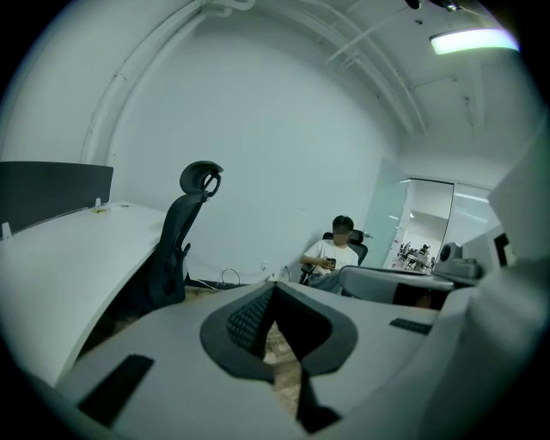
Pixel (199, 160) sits 0.87 meters from the camera.
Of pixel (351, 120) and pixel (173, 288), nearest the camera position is pixel (173, 288).
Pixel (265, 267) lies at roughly 1.37 meters from the camera.
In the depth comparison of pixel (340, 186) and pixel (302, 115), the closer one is pixel (302, 115).
